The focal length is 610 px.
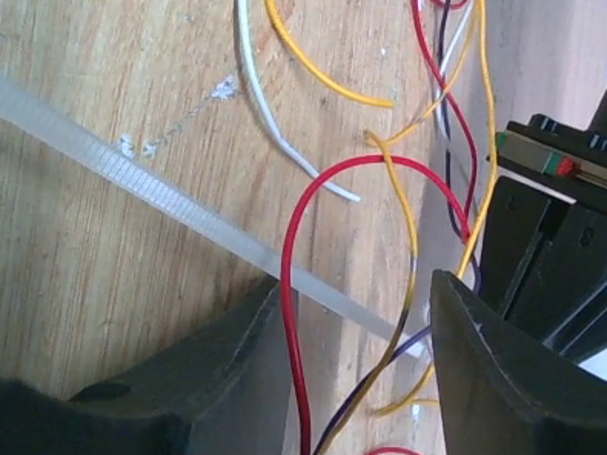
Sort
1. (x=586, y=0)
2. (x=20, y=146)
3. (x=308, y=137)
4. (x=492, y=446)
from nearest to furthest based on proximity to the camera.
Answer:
(x=492, y=446)
(x=20, y=146)
(x=308, y=137)
(x=586, y=0)

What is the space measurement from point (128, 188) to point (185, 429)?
0.195 ft

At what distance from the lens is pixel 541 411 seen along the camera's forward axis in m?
0.064

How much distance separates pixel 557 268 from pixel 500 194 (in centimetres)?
3.3

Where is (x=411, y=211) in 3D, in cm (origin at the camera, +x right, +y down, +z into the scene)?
(4.0, -0.6, 22.1)

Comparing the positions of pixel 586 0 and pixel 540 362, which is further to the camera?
pixel 586 0

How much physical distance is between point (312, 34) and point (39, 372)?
0.102 meters

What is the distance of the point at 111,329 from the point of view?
0.388 feet

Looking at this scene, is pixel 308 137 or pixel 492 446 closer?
pixel 492 446

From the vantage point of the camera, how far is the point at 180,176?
0.418 feet

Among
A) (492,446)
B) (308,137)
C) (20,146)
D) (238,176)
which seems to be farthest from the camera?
(308,137)

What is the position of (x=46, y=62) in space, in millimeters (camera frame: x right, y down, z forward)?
(-41, -26, 101)

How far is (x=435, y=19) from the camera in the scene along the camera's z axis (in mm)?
222

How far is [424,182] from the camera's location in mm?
230

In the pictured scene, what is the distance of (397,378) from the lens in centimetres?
22.9

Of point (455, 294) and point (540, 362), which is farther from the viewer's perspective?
point (455, 294)

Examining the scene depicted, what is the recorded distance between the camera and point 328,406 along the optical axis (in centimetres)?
18.9

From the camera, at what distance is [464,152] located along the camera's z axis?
0.262m

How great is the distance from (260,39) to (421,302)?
5.29 inches

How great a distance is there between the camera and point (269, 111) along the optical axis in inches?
5.58

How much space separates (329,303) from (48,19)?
10.4 centimetres

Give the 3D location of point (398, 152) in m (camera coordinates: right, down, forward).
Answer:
(0.033, -0.026, 0.208)

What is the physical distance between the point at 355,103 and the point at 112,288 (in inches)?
3.75
